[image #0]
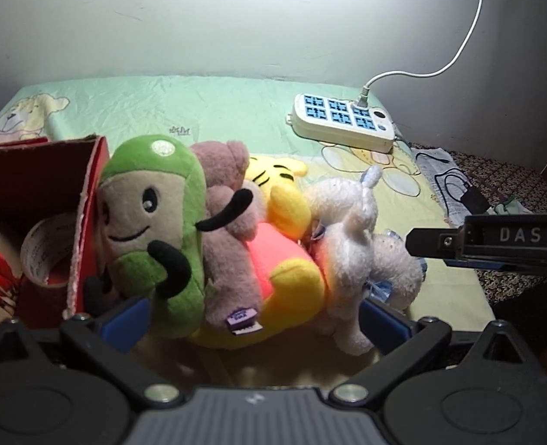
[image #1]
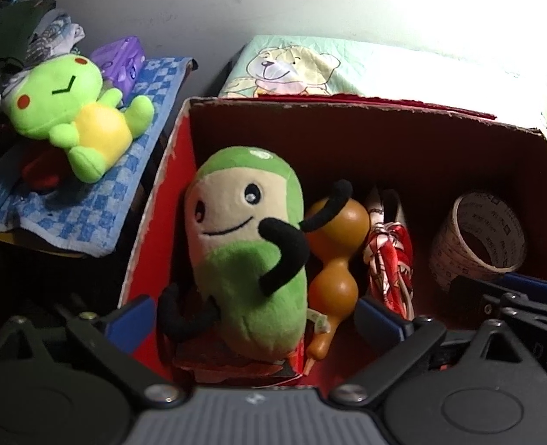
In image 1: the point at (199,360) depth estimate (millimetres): 173
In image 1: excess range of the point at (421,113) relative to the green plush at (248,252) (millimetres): 39
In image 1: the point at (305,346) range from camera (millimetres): 214
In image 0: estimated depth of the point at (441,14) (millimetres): 514
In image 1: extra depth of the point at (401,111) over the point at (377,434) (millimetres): 154
